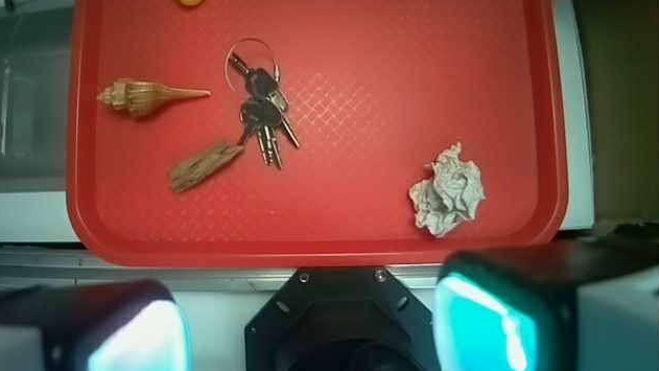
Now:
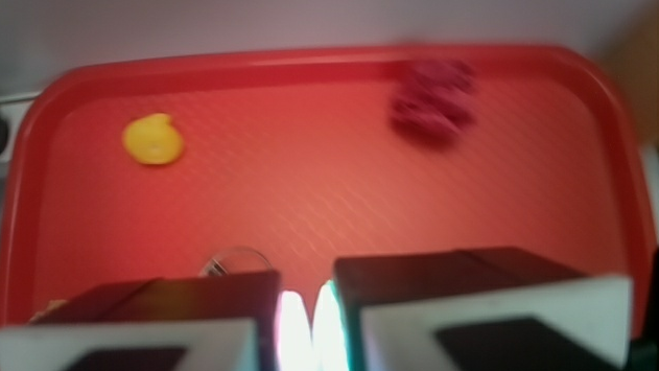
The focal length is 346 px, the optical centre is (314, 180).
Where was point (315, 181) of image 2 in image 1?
[309, 6]
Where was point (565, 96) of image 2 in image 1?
out of view
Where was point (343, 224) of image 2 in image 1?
[327, 37]
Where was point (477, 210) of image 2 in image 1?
[425, 32]
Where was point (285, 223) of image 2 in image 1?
[286, 35]
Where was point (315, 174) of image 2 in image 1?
[309, 1]
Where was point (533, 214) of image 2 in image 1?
[466, 38]
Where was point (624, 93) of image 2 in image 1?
out of view
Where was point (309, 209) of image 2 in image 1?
[303, 26]
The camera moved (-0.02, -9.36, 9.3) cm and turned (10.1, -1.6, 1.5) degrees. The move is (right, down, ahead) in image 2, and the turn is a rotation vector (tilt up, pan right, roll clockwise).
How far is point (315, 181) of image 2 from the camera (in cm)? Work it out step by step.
Same point in image 1: (309, 6)
Lens distortion: small
With the camera's turn undone = (309, 6) rotated by (-10.1, 1.6, -1.5) degrees = (315, 77)
Shift in y = 77 - 181 = -104 px
Pixels from centre = 77 - 180 = -103 px
Depth = (focal length * move down - pixels from centre * move ahead) / shift = (346 * (-9.36) - (-103) * 9.3) / (-104) = (-3238.56 - (-957.9)) / (-104) = -2280.66 / (-104) = 21.9 cm
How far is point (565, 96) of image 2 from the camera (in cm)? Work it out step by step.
Same point in image 1: out of view, so can't triangulate
Depth by eye: about 22.5 cm
